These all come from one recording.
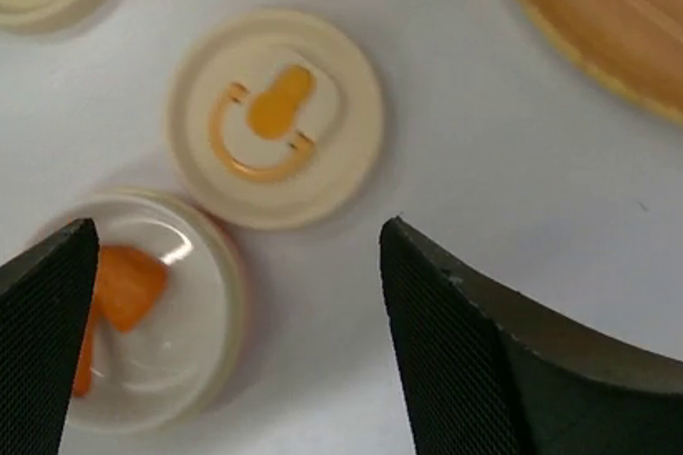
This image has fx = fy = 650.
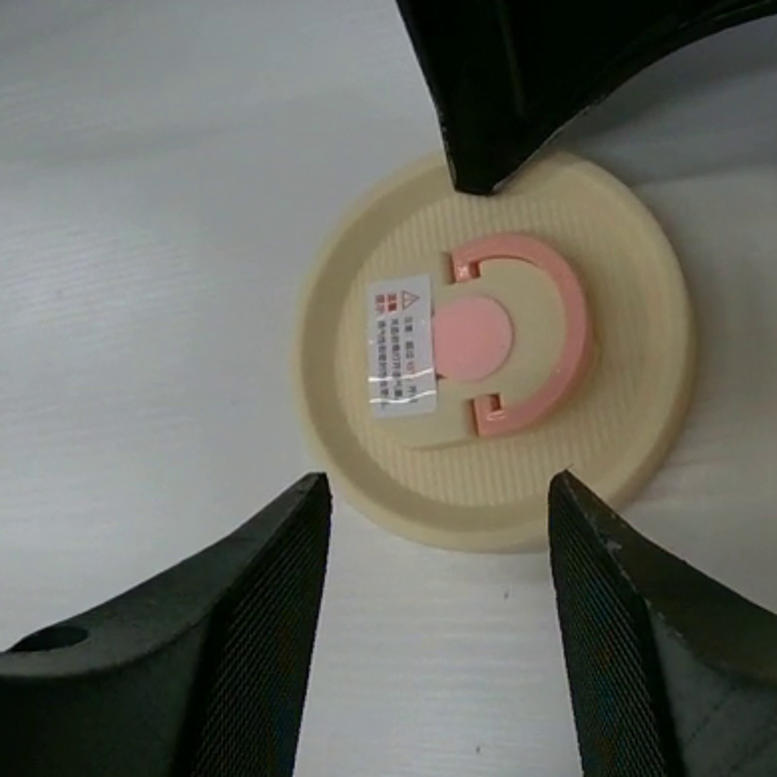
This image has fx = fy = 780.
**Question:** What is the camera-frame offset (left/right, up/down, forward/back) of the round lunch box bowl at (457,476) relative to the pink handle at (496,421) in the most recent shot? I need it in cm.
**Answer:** 1.0 centimetres left, 1.5 centimetres down, 0.5 centimetres forward

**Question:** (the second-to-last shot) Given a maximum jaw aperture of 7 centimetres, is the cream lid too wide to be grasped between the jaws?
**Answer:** yes

